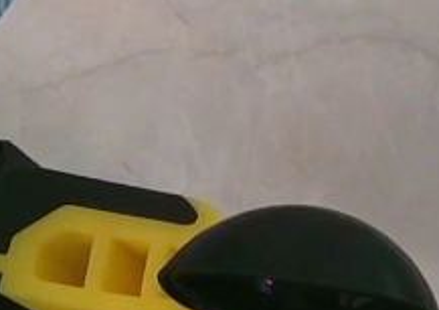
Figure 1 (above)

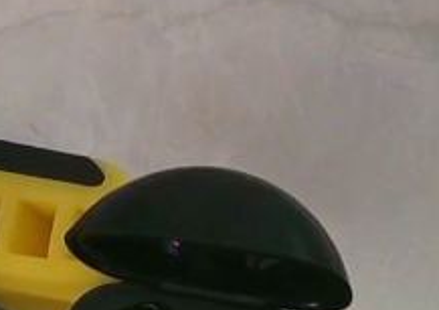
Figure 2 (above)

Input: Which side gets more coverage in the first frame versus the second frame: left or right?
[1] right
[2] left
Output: [2]
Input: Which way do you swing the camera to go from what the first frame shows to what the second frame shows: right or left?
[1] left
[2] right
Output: [2]
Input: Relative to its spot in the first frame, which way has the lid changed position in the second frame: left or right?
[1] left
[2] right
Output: [1]
